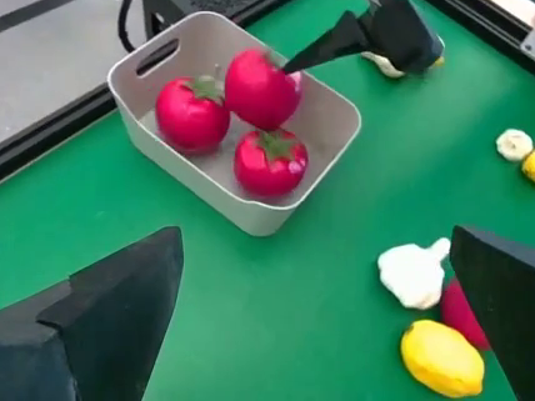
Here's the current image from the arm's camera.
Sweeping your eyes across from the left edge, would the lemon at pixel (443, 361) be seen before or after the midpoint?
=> after
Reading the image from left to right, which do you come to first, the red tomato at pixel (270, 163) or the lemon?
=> the red tomato
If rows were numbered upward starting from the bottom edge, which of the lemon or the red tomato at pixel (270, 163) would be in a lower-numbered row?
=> the lemon
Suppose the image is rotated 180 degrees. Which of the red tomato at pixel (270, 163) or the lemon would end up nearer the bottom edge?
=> the red tomato
